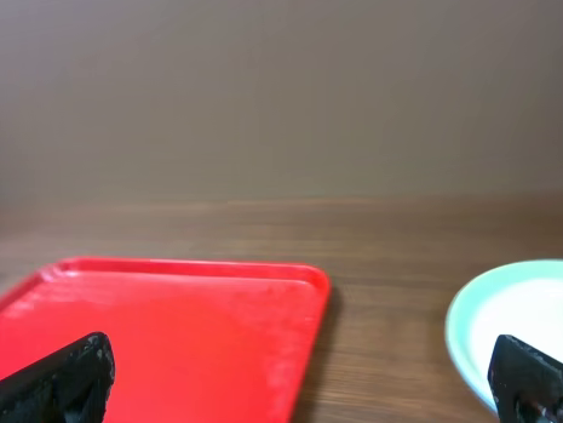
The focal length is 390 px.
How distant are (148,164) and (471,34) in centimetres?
56.3

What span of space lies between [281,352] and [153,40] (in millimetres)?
514

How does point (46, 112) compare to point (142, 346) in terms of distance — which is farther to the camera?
point (46, 112)

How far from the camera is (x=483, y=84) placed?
0.499 meters

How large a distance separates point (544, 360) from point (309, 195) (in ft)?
1.912

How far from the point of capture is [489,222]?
0.486m

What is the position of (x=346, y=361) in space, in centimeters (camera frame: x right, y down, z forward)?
(5.6, 12.7, 33.0)

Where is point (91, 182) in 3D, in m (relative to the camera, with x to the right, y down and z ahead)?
(-0.379, -0.058, 0.802)

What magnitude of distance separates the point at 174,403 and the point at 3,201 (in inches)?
32.03

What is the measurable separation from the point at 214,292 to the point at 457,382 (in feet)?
0.859

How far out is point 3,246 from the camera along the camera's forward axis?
67.4cm

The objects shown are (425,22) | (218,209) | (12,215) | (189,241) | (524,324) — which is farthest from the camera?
(12,215)

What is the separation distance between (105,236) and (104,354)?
59.7cm

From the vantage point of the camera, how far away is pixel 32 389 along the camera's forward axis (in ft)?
0.229

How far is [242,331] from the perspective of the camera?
0.383 metres

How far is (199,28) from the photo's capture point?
1.920 ft

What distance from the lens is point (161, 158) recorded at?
71.7 centimetres

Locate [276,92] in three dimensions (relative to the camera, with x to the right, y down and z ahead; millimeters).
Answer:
(-7, -179, 593)

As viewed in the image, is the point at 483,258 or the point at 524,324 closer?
the point at 524,324

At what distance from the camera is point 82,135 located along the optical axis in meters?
0.751

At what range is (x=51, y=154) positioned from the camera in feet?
2.630

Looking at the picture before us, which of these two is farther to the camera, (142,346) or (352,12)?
(352,12)

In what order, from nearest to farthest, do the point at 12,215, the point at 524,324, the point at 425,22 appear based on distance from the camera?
the point at 524,324 → the point at 425,22 → the point at 12,215
